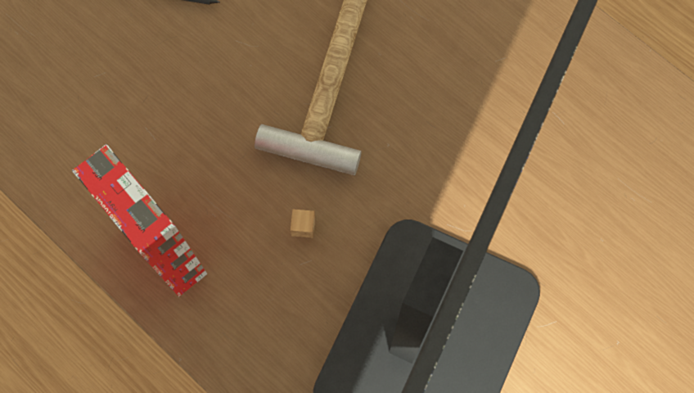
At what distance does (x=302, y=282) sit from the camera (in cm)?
99.8

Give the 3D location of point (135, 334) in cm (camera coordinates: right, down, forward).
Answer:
(-35.5, 23.1, 162.3)

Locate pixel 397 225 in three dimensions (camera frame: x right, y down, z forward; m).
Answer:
(0.052, 0.030, 1.005)

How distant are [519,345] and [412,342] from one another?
168 millimetres

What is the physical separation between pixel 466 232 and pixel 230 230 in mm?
247

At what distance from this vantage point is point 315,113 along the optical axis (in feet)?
3.365

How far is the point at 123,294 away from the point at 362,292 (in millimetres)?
246

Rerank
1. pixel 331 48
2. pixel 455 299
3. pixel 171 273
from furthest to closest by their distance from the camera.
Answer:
pixel 331 48, pixel 171 273, pixel 455 299

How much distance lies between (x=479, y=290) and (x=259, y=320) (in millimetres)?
227

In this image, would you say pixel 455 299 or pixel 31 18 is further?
pixel 31 18

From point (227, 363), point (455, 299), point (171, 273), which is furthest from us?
point (227, 363)

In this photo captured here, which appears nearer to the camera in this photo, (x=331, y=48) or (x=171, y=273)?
(x=171, y=273)

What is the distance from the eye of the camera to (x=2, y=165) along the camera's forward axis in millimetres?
1038

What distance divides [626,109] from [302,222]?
374mm

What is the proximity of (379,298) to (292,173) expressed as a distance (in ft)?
0.539

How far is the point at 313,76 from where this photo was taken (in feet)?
3.496

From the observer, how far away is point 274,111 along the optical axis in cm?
105.4

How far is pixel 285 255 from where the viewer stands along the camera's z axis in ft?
3.304

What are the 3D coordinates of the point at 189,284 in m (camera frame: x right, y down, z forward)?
(-0.160, 0.090, 0.985)

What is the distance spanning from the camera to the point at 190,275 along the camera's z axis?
37.91 inches

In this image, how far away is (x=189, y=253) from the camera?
0.906m

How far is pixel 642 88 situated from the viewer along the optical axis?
1059 millimetres
